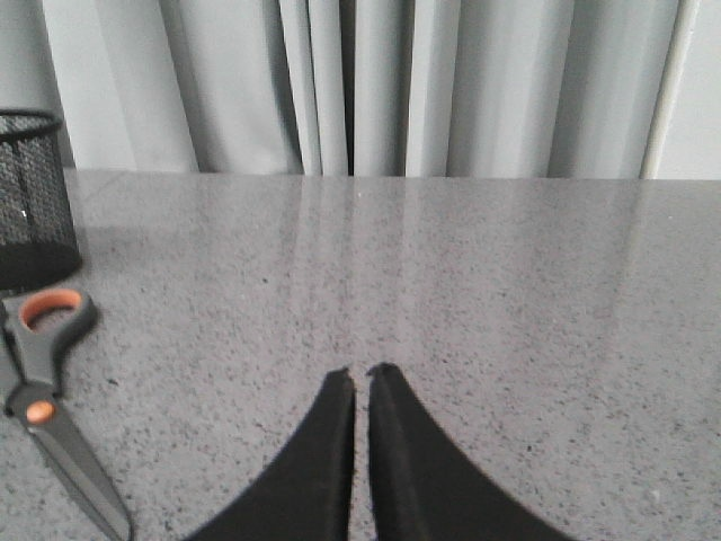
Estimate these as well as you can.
Left/right offset of the scissors with respect to the end effector? -> 0.161 m to the left
What distance along the pointing axis separates the jaws from the scissors? -> around 0.143 m
